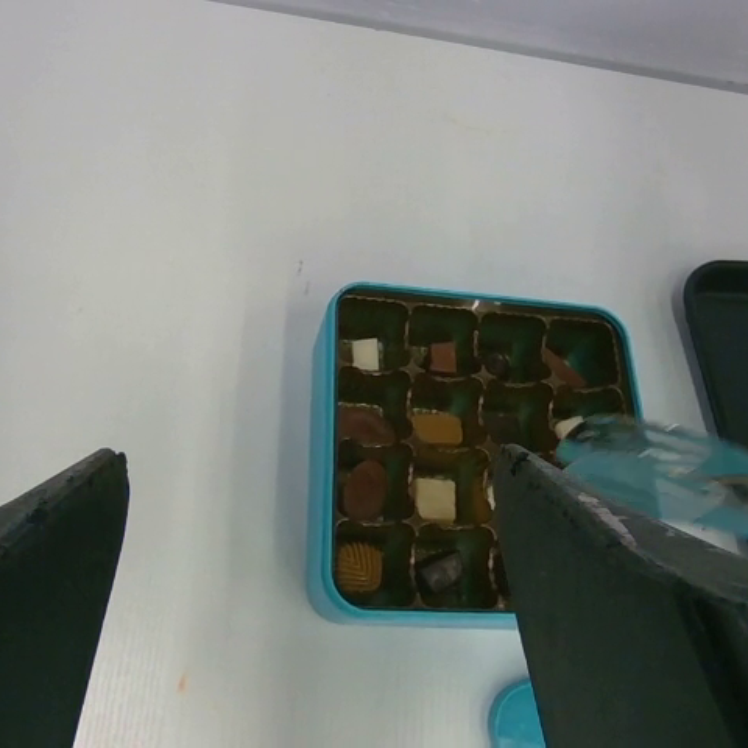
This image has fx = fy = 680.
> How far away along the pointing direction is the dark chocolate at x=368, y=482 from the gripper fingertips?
approx. 11.1 cm
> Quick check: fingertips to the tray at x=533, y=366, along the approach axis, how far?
approx. 18.1 cm
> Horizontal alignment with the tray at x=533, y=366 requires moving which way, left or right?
right
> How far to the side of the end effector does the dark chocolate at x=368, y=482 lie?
right by 3.1 cm
